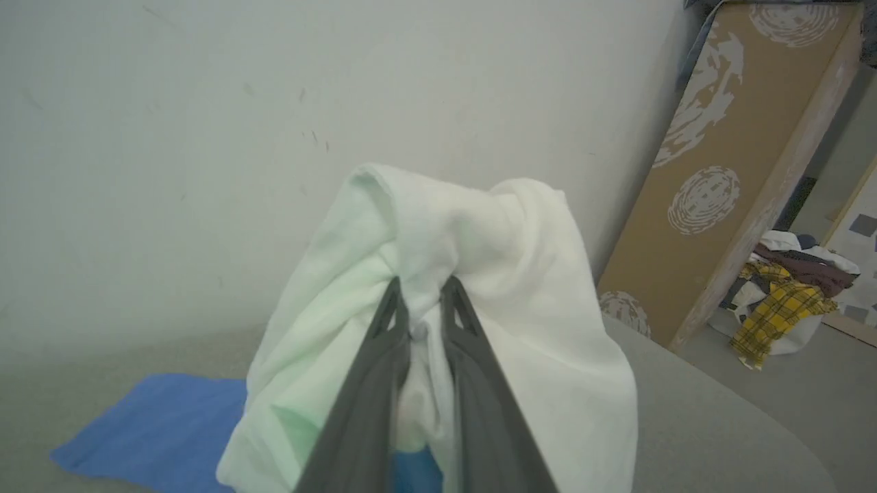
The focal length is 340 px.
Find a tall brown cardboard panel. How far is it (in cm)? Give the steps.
Position in the image: (740, 157)
Opposite edges: (664, 135), (795, 188)
Apparent span = √((795 − 664)² + (188 − 135)²) = 141 px
Actual span ≈ 35.1 cm
Depth = focal length × actual span ÷ apparent span = 340 × 35.1 ÷ 141 = 84.6 cm
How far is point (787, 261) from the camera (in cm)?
107.8
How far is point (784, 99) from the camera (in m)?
0.702
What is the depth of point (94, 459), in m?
0.224
